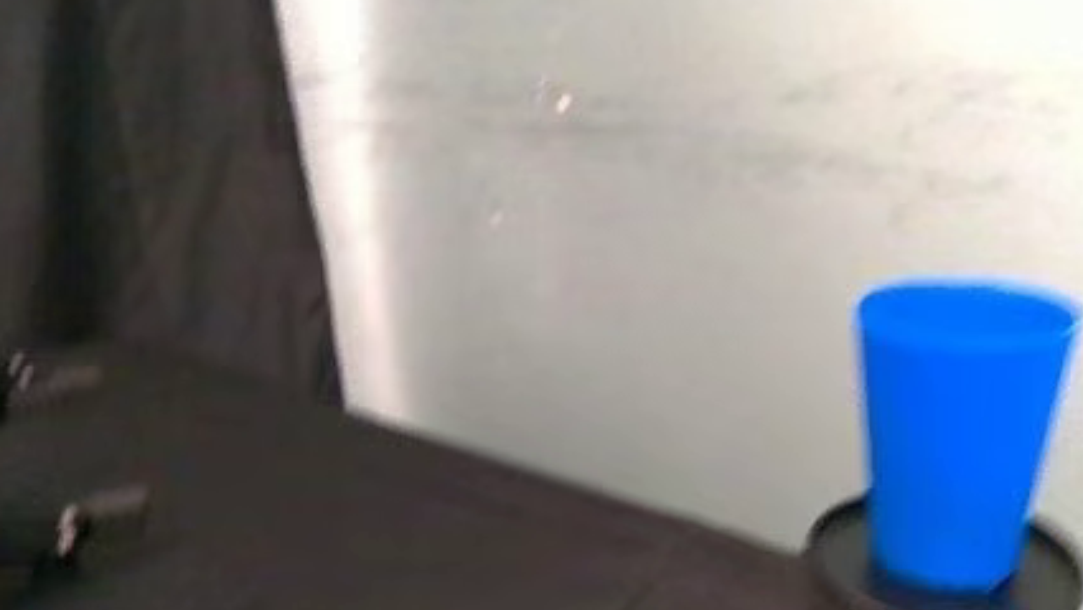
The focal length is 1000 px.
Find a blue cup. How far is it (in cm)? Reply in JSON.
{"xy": [962, 357], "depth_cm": 26.8}
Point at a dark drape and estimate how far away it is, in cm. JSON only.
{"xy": [47, 135], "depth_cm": 79.9}
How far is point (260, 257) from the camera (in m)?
0.967
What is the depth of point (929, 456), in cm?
28.5
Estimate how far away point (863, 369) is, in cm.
29.7
